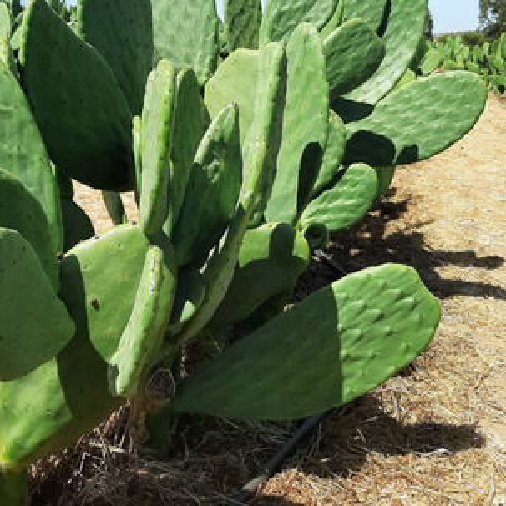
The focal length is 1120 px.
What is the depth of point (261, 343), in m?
1.629
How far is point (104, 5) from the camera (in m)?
1.665
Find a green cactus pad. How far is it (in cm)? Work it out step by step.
Pixel: (251, 187)
Opposite edges: (191, 338), (281, 47)
Span in pixels = √((281 - 191)² + (338 - 47)²) = 305 px
Real span ≈ 40.1 cm
Depth = focal length × real span / span in pixels = 1120 × 40.1 / 305 = 147.3 cm
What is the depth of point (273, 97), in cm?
147.2
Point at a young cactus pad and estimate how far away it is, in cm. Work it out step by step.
Pixel: (318, 351)
Opposite edges: (177, 411), (431, 298)
Span in pixels = √((431 - 177)² + (411 - 298)²) = 278 px
Real span ≈ 39.8 cm
Depth = focal length × real span / span in pixels = 1120 × 39.8 / 278 = 160.3 cm
